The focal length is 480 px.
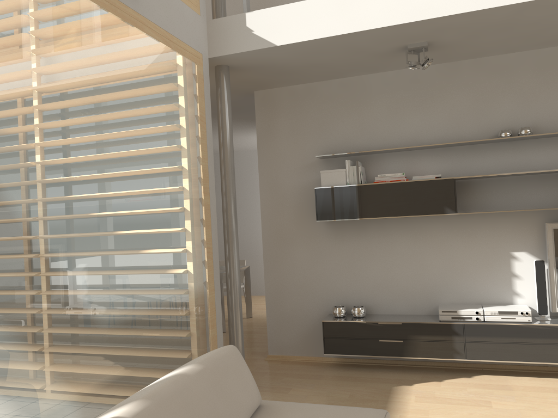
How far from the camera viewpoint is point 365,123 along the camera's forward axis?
14.8 feet

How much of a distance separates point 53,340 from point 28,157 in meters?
0.82

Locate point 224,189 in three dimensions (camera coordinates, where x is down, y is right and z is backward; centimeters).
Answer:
(-16, -45, -399)

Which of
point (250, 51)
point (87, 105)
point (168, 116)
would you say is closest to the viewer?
point (87, 105)

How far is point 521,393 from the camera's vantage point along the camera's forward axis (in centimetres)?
358

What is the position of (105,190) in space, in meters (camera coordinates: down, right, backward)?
(-0.10, -0.92, -2.57)

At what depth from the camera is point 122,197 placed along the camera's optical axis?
2.70 meters

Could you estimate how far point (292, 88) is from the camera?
15.6 feet

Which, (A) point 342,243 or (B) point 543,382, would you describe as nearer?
(B) point 543,382

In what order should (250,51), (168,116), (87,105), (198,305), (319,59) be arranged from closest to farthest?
(87,105)
(168,116)
(198,305)
(250,51)
(319,59)

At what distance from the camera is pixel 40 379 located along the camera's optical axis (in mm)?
2096

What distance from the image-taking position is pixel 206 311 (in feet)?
11.7

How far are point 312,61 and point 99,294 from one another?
2.60 m

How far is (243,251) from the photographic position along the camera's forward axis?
9035 millimetres

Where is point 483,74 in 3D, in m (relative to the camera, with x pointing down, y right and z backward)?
(-1.17, 1.78, -4.20)

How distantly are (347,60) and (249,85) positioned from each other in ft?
3.41

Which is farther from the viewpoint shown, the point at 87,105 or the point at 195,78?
the point at 195,78

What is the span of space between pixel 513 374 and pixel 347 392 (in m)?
1.42

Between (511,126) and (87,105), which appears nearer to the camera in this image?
(87,105)

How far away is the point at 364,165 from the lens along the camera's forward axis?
4.53 meters

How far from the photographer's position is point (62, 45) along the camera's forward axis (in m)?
2.34

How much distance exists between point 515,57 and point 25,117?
3.81 metres

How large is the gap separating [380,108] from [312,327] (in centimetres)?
219
